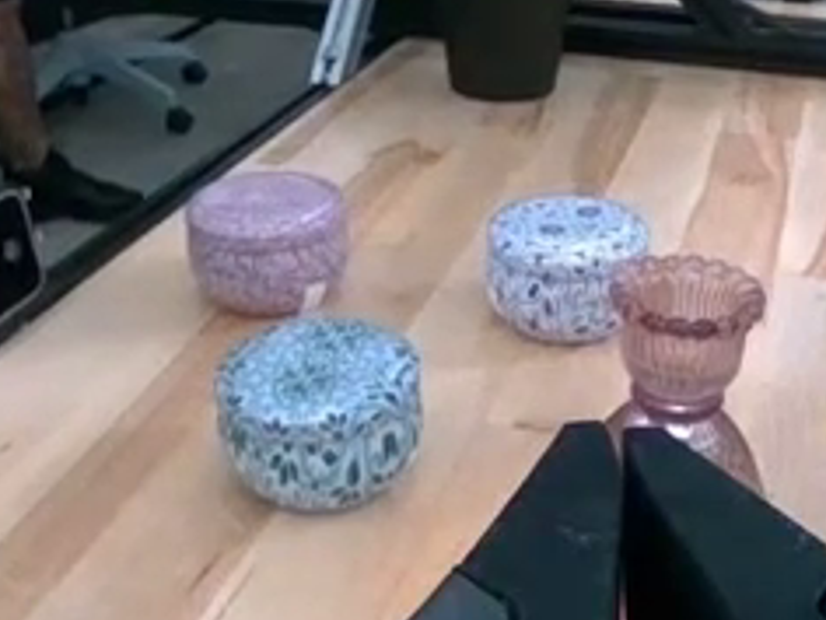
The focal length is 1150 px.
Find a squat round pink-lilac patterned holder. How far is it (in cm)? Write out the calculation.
Pixel: (267, 222)
Edge pixels: (190, 251), (343, 237)
Apparent span = sqrt((343 - 190)^2 + (251 - 237)^2) = 154 px
True span ≈ 5.8 cm
Depth = focal length * true span / apparent span = 1150 * 5.8 / 154 = 43.3 cm
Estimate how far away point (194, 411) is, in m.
0.395
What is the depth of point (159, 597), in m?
0.316
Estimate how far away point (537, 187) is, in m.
0.575
